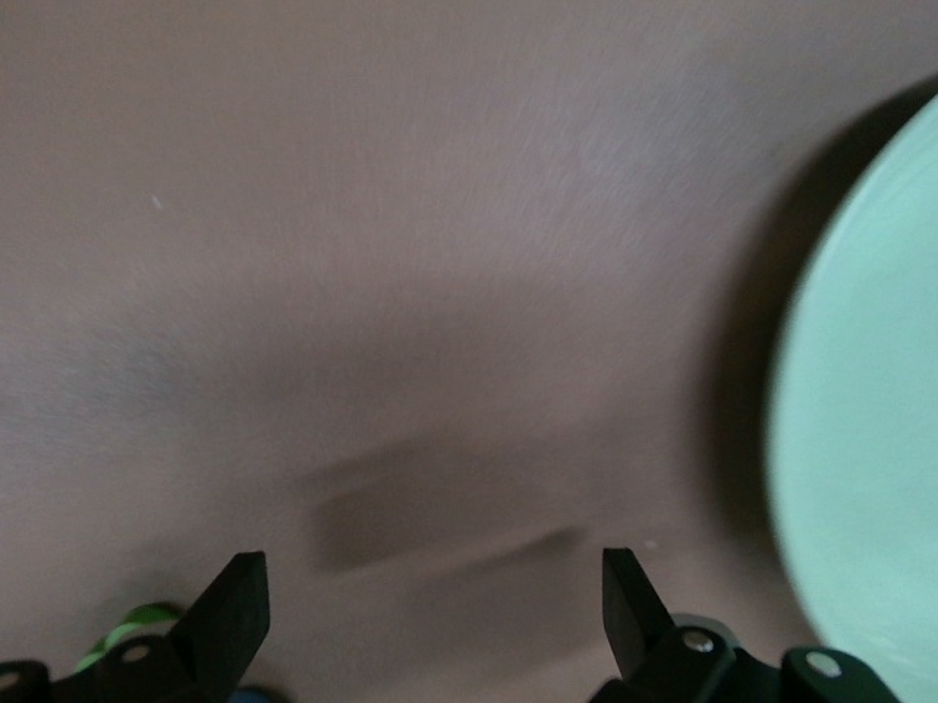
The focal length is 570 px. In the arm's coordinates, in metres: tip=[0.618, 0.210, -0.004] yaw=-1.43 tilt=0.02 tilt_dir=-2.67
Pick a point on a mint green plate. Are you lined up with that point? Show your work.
Mint green plate: at (855, 402)
Where the gripper would land: (435, 559)
Gap right in the image ≈ 0.118 m
Gap up in the image ≈ 0.046 m
Image right, in the arm's axes = (cos(yaw), sin(yaw)) = (cos(-1.43), sin(-1.43)) = (0.140, -0.990)
Image up, in the arm's axes = (-sin(yaw), cos(yaw)) = (0.990, 0.140)
Move = gap right * image right + gap up * image up = 0.118 * (0.140, -0.990) + 0.046 * (0.990, 0.140) = (0.062, -0.110) m
New position = tip + move = (0.618, 0.210) + (0.062, -0.110) = (0.680, 0.100) m
Length of the move = sqrt(0.062^2 + (-0.110)^2) = 0.126 m
Lined up (within 0.02 m)? 0.126 >= 0.02, so no
